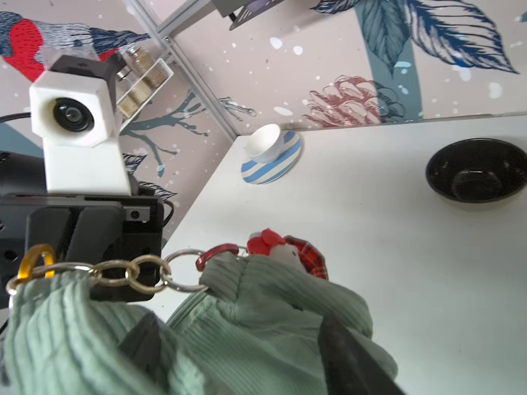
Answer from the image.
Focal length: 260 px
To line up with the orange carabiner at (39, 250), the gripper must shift left.
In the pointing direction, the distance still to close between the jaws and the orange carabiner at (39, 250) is 3 cm.
